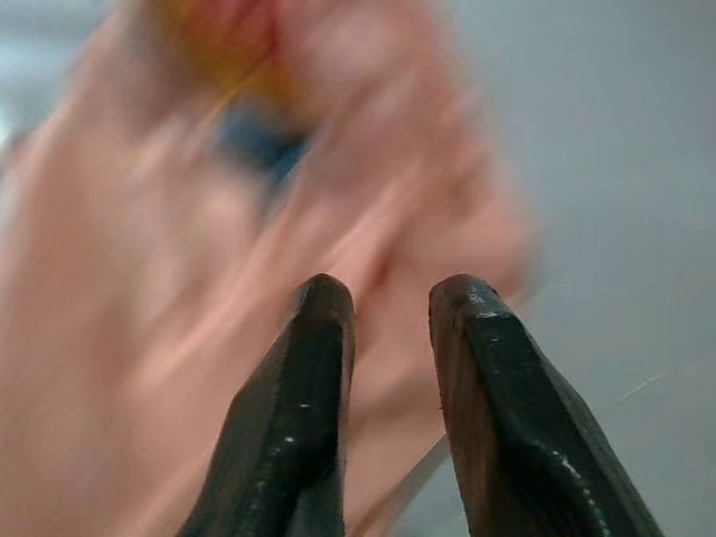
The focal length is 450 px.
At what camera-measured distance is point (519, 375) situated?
0.211 feet

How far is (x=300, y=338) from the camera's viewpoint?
0.07 metres

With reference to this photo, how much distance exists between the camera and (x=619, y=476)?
0.06 meters

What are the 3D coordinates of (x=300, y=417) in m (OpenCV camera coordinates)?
(-0.008, 0.020, 0.059)

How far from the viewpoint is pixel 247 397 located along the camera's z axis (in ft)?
0.21

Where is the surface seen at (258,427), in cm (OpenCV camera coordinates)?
(-1.3, 2.1, 5.8)

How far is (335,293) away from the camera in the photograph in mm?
85

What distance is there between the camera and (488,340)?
0.07m

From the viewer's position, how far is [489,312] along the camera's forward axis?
7.3 cm

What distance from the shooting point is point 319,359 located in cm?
6.7

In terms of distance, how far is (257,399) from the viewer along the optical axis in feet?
0.21
